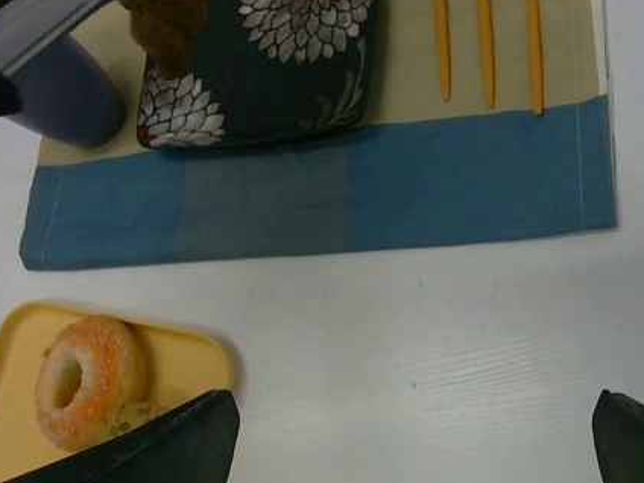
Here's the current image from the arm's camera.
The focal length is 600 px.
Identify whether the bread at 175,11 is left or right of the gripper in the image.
left
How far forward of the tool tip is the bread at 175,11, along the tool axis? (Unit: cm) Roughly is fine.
Roughly 27 cm.
